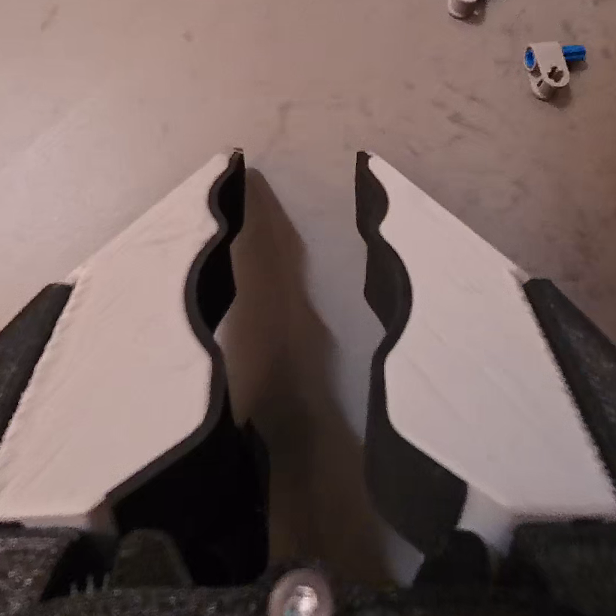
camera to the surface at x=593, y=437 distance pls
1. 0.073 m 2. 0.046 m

1

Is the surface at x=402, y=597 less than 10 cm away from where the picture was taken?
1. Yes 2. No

1

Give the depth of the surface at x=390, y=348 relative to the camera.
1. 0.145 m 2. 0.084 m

2

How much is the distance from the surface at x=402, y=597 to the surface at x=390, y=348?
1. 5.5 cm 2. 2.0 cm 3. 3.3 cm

3

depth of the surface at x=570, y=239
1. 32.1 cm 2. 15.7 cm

2

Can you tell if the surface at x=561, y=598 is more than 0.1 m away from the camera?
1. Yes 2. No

2

